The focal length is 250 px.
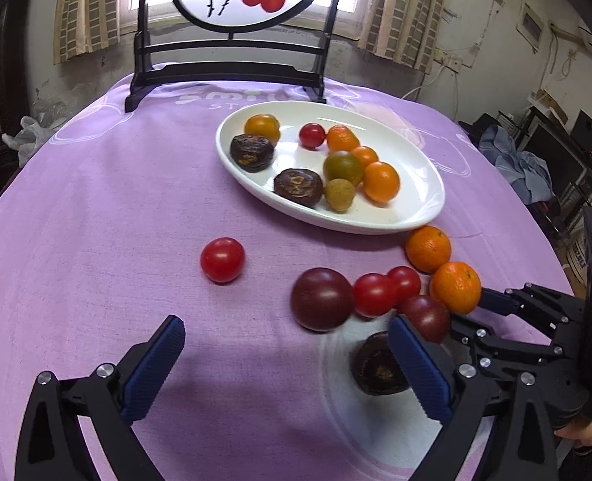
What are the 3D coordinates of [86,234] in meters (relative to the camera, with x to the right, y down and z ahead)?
(-0.175, -0.007, 0.157)

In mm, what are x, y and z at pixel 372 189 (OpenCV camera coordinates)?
(71, -48, 224)

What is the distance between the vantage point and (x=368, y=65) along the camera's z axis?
89.1 cm

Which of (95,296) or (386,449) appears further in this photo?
(95,296)

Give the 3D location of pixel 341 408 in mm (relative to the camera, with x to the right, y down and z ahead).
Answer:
(28, 99, 122)

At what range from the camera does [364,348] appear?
12.9 cm

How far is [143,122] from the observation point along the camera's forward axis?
0.28 m

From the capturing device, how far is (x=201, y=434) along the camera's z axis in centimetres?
9.8

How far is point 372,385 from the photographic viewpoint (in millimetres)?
125

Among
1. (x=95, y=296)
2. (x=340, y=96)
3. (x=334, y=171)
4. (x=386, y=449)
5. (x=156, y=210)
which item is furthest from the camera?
(x=340, y=96)

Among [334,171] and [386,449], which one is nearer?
[386,449]

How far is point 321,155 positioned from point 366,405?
0.25m

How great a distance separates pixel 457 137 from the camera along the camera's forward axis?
0.47 m

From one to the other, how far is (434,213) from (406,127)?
11.83 inches

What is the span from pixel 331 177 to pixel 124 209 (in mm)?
189

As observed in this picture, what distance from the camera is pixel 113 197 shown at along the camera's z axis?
18.6 centimetres

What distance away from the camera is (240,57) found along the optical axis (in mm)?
822

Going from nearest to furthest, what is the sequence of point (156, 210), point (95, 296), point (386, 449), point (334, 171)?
point (386, 449)
point (95, 296)
point (156, 210)
point (334, 171)

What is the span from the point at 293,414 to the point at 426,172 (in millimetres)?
289

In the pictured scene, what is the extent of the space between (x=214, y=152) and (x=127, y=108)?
0.838 ft

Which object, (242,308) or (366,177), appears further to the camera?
(366,177)

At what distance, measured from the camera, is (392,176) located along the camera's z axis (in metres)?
0.22

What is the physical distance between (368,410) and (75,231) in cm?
26.4
